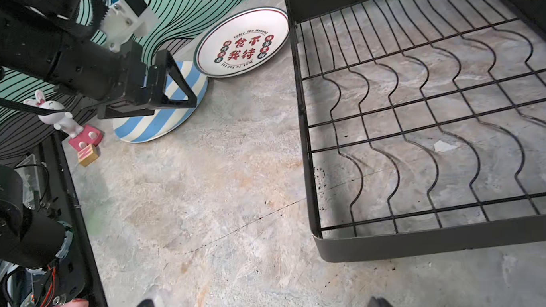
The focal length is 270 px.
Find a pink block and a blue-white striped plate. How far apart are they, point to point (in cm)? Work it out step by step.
Pink block: at (83, 139), depth ≈ 51.8 cm
Blue-white striped plate: at (134, 129), depth ≈ 48.6 cm
Difference in the image plane ≈ 11.5 cm
Depth difference = 51.8 - 48.6 = 3.2 cm
Total distance = √(difference in the image plane² + depth difference²) = √(11.5² + 3.2²) = 11.9 cm
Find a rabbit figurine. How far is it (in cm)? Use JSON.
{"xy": [65, 121], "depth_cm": 50.6}
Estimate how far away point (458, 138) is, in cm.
28.6
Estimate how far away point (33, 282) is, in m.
0.359
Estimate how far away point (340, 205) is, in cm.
29.4
